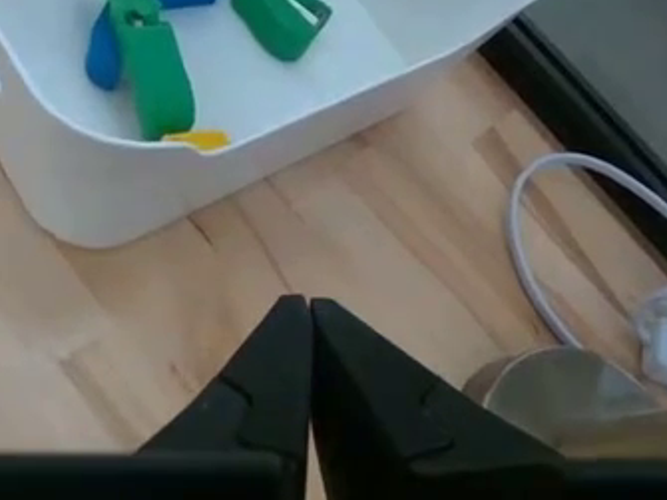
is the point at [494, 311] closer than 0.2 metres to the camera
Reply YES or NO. NO
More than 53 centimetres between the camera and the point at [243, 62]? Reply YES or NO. NO
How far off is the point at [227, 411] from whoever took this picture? Around 6.7 centimetres.
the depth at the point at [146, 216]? 19.3 centimetres or so.
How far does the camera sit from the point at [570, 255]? Roughly 29.7 centimetres from the viewpoint.
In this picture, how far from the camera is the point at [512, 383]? 24.2 centimetres from the camera.
